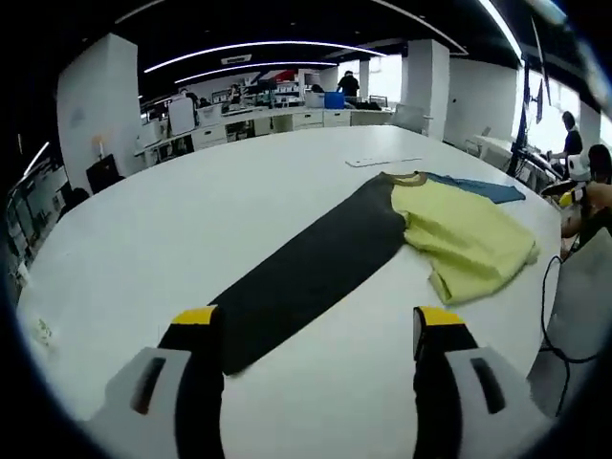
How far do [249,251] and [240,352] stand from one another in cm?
14.6

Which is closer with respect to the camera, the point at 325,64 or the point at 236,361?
the point at 236,361

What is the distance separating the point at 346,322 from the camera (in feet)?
0.611

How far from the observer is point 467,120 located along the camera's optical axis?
3.254 m

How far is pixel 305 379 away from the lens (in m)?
0.140

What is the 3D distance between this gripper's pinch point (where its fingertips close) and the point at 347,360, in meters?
0.086

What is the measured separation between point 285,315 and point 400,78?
585.7 centimetres

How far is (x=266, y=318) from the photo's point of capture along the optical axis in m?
0.191

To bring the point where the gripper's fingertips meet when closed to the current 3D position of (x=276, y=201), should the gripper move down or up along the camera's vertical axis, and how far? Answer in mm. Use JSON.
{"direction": "up", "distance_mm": 96}

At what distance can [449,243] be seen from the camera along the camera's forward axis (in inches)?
10.07

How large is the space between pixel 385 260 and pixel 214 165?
607 millimetres

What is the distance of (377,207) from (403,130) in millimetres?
991

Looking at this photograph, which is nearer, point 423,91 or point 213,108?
point 213,108

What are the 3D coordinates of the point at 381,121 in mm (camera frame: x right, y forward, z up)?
(1005, 2677, 1569)

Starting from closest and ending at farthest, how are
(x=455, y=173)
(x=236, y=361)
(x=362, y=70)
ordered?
(x=236, y=361) → (x=455, y=173) → (x=362, y=70)

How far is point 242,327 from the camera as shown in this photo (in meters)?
0.181

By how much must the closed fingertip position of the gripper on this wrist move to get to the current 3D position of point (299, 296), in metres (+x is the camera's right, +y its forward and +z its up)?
(-0.015, 0.090, -0.029)

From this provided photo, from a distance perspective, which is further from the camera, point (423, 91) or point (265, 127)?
point (265, 127)

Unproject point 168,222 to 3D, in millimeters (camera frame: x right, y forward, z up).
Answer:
(-307, 342, 5)

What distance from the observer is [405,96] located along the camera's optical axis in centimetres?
359.7

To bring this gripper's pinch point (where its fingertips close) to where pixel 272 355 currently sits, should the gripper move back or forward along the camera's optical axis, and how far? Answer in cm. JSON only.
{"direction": "forward", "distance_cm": 3.4}

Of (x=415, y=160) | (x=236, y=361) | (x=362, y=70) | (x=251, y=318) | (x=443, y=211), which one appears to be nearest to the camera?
(x=236, y=361)

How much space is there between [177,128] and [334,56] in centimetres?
601.1

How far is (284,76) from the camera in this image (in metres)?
5.087

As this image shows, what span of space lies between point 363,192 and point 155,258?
16.15 inches

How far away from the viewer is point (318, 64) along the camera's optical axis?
17.008 feet

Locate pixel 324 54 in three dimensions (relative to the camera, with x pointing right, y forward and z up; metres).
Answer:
(0.309, 4.839, 5.539)
